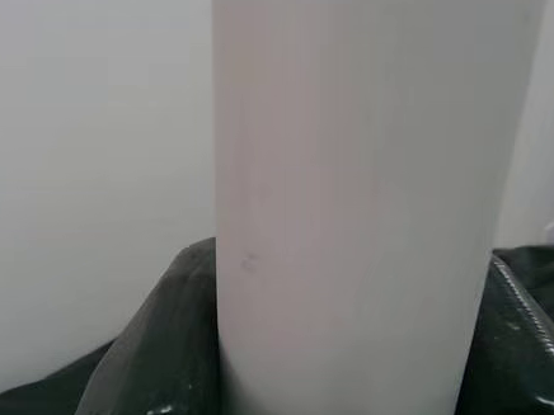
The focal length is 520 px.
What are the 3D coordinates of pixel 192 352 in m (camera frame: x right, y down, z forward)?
(-0.010, 0.017, 0.060)

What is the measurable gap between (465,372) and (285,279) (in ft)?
0.087

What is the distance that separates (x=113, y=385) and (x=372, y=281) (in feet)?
0.101

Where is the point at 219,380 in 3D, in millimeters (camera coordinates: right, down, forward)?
(-7, 22, 66)

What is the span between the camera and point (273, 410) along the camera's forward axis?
0.061 m

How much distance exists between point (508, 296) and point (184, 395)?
0.139ft

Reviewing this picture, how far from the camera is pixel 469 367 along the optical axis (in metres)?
0.063

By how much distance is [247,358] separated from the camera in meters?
0.062

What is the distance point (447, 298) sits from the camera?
0.190 feet

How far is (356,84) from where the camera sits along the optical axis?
0.052m

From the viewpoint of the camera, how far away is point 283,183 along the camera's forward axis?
0.055 meters

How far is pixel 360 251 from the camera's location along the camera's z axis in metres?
0.054

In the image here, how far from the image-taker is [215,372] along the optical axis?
0.210 ft

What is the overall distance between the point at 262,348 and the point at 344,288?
0.013m

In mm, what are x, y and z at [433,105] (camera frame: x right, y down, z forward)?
(16, -10, 53)

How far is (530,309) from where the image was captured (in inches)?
2.56
